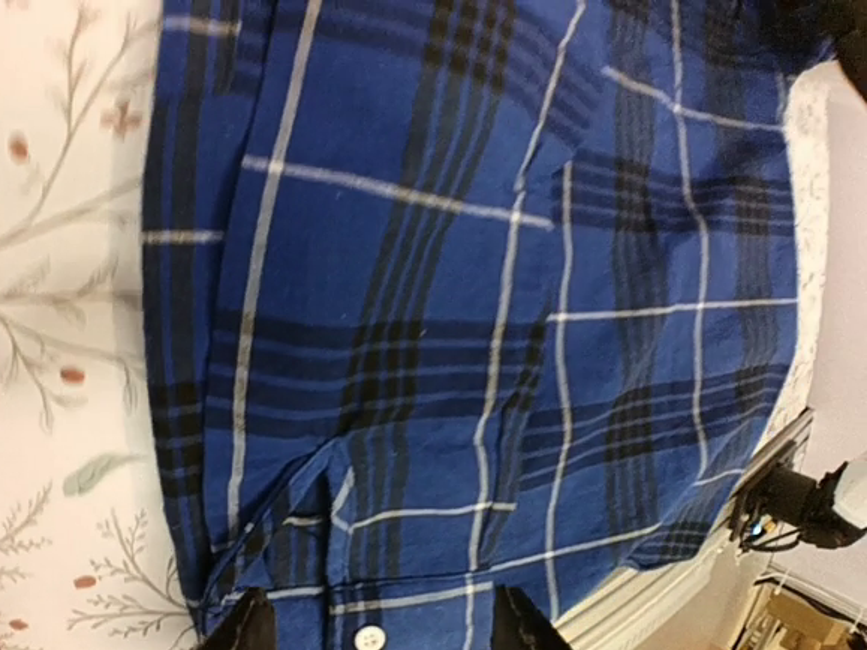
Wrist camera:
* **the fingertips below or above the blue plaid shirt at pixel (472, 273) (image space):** Below
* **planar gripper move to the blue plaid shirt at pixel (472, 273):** Right by 3.3 cm; up by 3.3 cm
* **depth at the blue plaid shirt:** 18.9 cm
